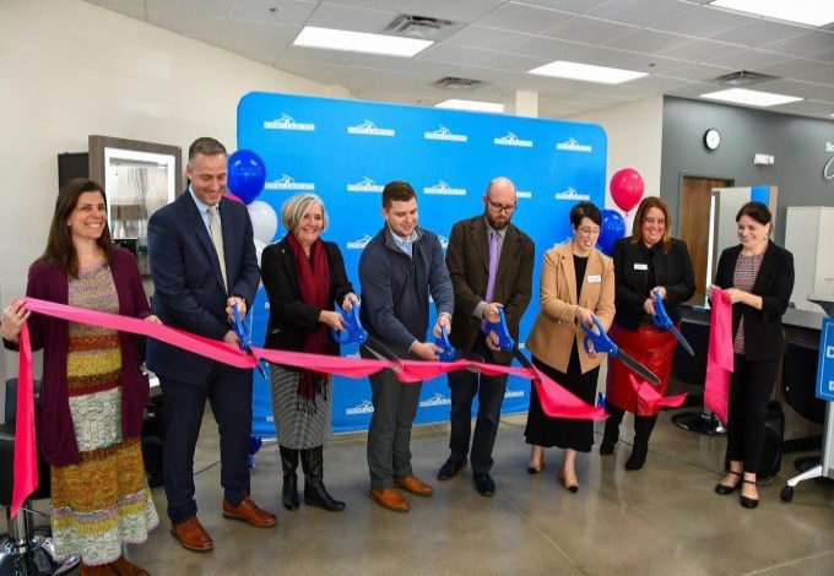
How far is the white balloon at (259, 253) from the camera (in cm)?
354.6
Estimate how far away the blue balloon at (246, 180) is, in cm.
335.0
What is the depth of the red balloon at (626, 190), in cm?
451.0
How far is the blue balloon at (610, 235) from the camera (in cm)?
439.1
